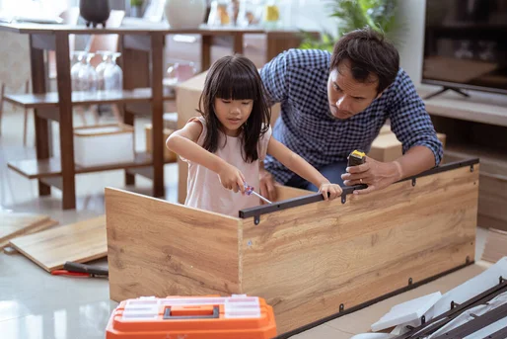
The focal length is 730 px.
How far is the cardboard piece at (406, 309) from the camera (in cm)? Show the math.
Edge pixels: (371, 325), (437, 302)
Physical size ≈ 19.7 cm
Size in the image = √((437 − 371)² + (325 − 302)²) = 70 px
Depth = focal length × physical size ÷ size in the image = 730 × 19.7 ÷ 70 = 205.4 cm
